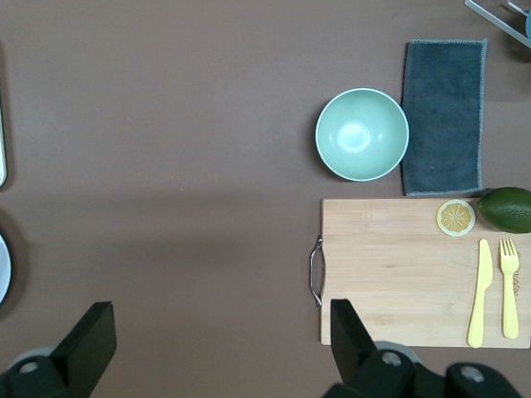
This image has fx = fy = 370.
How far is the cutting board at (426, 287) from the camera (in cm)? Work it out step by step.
Real span ~ 23.5 cm
Opposite edges: (426, 345), (428, 198)
Apparent span = sqrt((428 - 426)**2 + (345 - 198)**2) = 147 px
Depth = focal length * real span / apparent span = 370 * 23.5 / 147 = 59.1 cm
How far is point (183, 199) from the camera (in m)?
0.592
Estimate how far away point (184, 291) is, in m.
0.600
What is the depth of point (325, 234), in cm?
57.9
